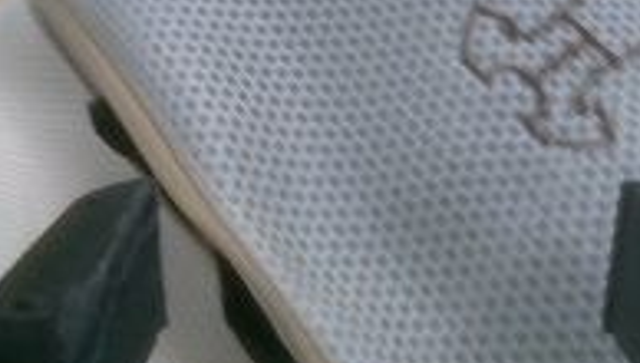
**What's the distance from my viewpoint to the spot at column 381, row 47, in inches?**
7.1 inches

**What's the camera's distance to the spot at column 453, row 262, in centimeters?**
16.1 centimeters

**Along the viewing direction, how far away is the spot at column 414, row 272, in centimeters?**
16.2 centimeters

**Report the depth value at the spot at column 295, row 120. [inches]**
6.9 inches

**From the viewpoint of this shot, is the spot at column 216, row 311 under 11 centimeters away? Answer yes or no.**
no

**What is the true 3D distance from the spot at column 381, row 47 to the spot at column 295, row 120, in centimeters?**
2.9 centimeters

